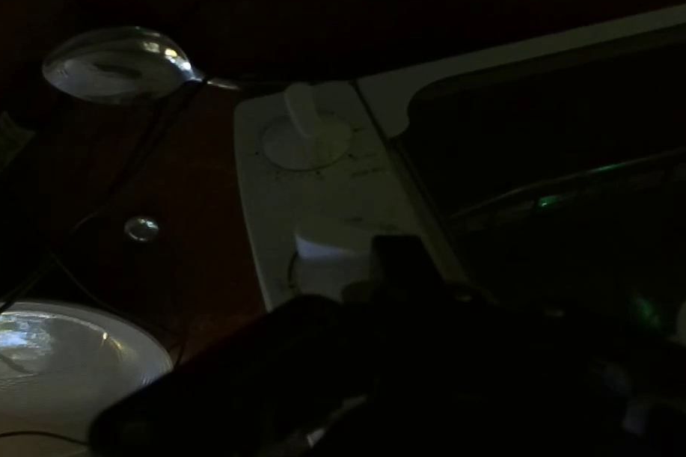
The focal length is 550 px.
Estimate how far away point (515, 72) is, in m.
0.272
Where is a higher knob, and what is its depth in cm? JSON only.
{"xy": [323, 272], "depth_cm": 19.1}
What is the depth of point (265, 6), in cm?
26.4
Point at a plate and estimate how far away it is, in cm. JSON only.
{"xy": [36, 422], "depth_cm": 43.9}
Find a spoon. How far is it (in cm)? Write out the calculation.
Pixel: (114, 66)
Edge pixels: (42, 70), (189, 61)
Size in pixels = √((189 − 42)² + (70 − 61)²) = 147 px
Real size ≈ 6.4 cm
Distance from the camera = focal length × real size ÷ size in pixels = 550 × 6.4 ÷ 147 = 23.9 cm
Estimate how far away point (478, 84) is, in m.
0.269
